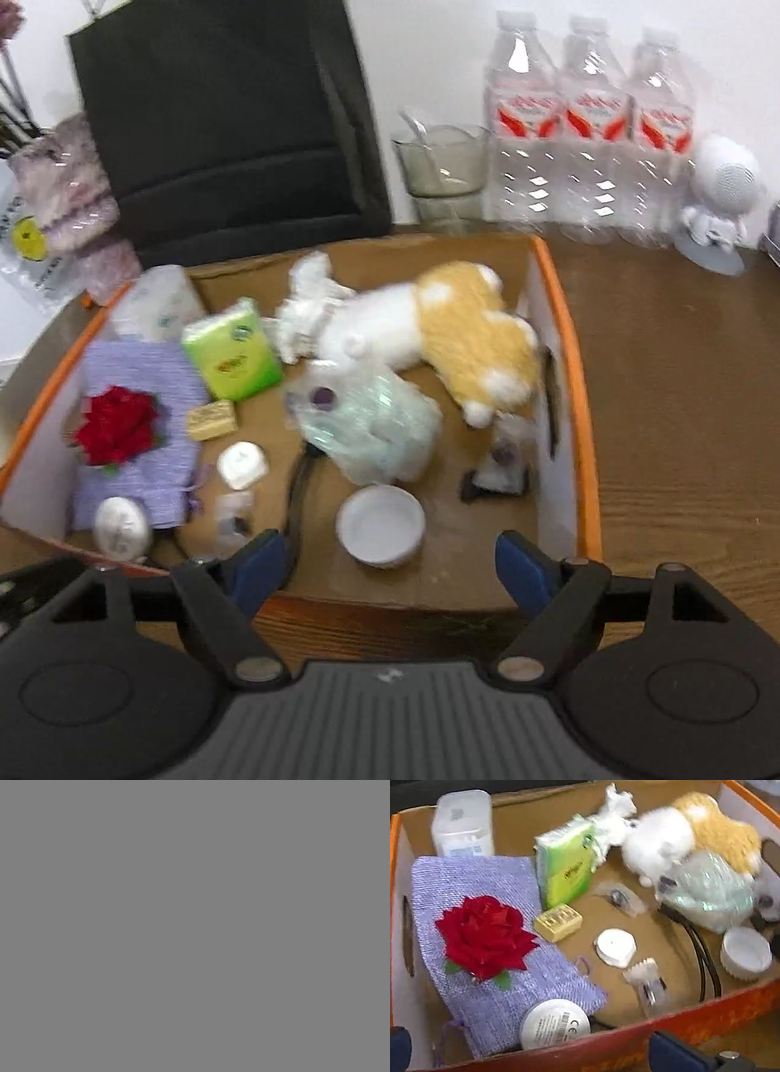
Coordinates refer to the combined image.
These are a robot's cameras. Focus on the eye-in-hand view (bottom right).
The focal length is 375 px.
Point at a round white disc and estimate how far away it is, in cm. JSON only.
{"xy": [555, 1023], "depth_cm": 19.8}
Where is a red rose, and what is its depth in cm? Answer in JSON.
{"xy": [485, 936], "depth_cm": 21.9}
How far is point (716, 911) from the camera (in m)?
0.244
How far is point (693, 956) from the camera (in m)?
0.259
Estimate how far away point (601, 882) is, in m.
0.312
